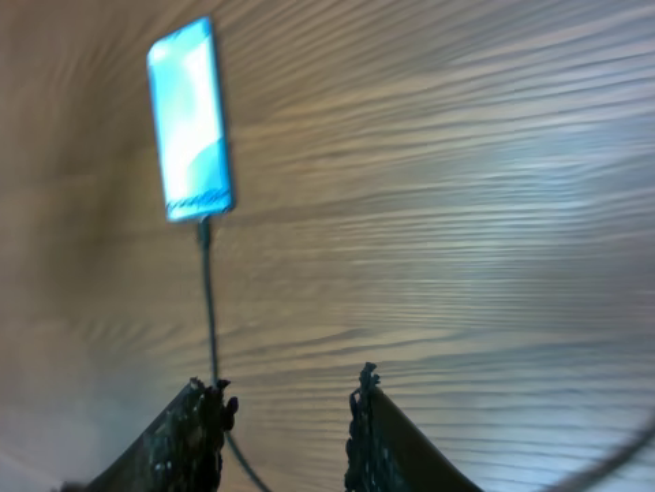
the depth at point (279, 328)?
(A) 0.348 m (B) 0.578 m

A

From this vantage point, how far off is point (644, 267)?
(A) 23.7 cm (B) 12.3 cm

A

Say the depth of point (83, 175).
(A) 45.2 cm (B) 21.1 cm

A

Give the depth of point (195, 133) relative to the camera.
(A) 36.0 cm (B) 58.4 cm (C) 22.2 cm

A

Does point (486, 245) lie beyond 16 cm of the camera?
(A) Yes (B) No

A

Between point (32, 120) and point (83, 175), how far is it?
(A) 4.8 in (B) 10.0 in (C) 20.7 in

A

